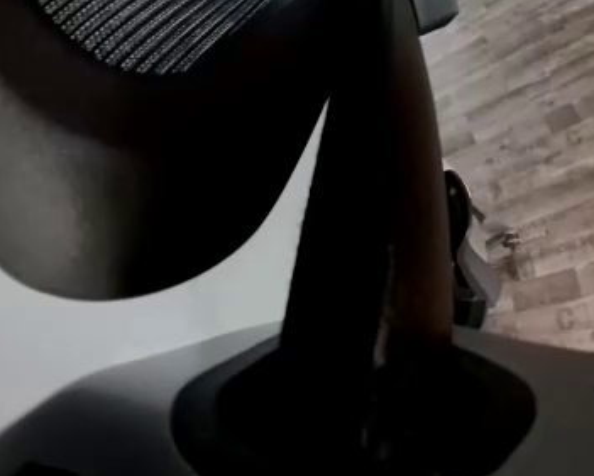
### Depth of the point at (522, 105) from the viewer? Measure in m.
Looks like 0.716 m.

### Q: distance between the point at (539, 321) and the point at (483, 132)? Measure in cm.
About 79.9 cm, straight-line.

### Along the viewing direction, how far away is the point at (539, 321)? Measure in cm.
It's roughly 59.5 cm from the lens.

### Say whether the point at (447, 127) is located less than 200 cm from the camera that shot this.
Yep.

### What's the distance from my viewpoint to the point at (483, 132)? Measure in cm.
It's 85.9 cm away.

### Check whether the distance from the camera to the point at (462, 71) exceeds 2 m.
Nope.

